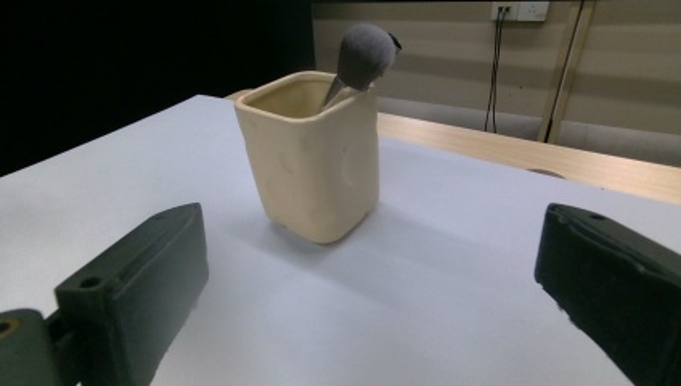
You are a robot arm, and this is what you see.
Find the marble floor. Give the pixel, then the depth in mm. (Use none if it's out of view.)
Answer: none
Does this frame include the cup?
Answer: yes
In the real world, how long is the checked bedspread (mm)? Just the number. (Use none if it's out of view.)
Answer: none
